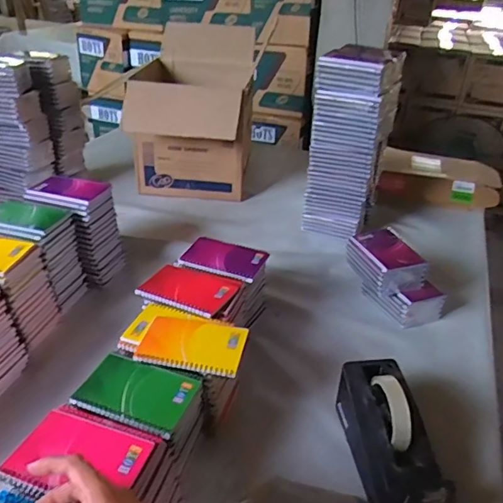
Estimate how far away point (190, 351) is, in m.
0.615
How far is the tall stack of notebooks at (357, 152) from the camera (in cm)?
103.6
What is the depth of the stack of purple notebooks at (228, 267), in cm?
83.8
